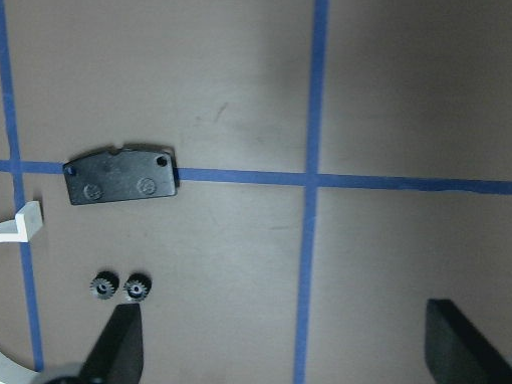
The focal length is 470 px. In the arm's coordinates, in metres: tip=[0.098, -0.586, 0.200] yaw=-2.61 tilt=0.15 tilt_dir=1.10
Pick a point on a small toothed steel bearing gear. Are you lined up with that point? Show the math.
Small toothed steel bearing gear: at (104, 283)
Where the gripper would land: (295, 169)
Error right in the picture ≈ -0.160 m
Error up in the picture ≈ -0.100 m
Picture right, in the arm's axes = (cos(yaw), sin(yaw)) = (cos(-2.61), sin(-2.61)) = (-0.862, -0.507)
Picture up, in the arm's axes = (-sin(yaw), cos(yaw)) = (0.507, -0.862)
Move = error right × picture right + error up × picture up = -0.160 × (-0.862, -0.507) + (-0.100) × (0.507, -0.862) = (0.087, 0.167) m
Target = tip + move = (0.098, -0.586) + (0.087, 0.167) = (0.185, -0.419) m
Distance to move = √(0.087² + 0.167²) = 0.188 m
Lined up (within 0.02 m)? 0.188 ≥ 0.02, so no
